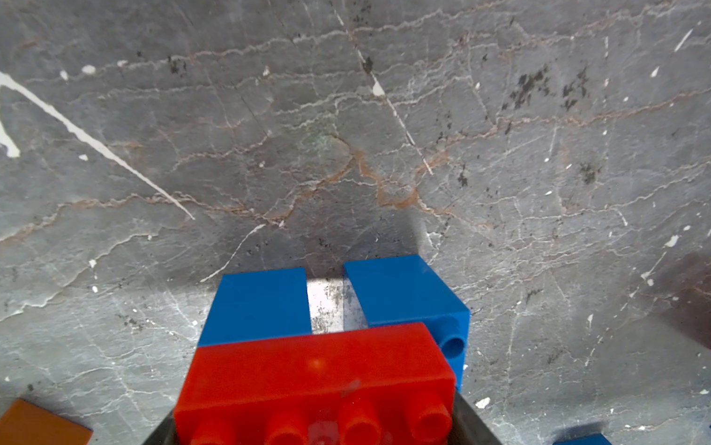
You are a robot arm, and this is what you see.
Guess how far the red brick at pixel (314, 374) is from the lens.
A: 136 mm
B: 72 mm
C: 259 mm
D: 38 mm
B: 72 mm
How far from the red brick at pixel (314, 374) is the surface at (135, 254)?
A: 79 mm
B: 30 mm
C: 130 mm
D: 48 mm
A: 79 mm
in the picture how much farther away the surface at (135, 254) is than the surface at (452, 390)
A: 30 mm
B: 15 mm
A: 30 mm
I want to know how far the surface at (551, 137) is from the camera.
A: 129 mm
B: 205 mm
A: 129 mm
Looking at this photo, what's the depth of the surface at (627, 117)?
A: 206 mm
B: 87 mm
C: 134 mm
C: 134 mm
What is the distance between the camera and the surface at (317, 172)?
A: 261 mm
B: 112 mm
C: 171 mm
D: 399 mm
B: 112 mm
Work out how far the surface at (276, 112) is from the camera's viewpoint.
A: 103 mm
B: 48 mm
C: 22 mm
A: 103 mm
